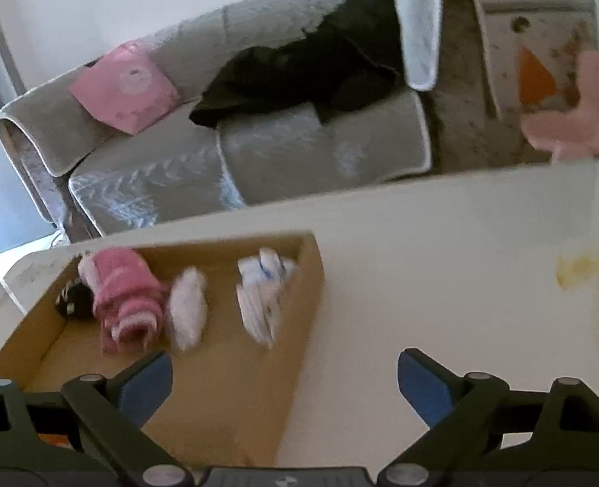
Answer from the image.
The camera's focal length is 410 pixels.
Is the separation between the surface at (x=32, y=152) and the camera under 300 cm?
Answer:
Yes
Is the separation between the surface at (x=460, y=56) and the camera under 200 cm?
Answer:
Yes
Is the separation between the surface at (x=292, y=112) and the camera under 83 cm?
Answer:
No
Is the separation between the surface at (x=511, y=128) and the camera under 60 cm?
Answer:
No
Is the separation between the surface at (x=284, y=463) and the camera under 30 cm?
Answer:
Yes
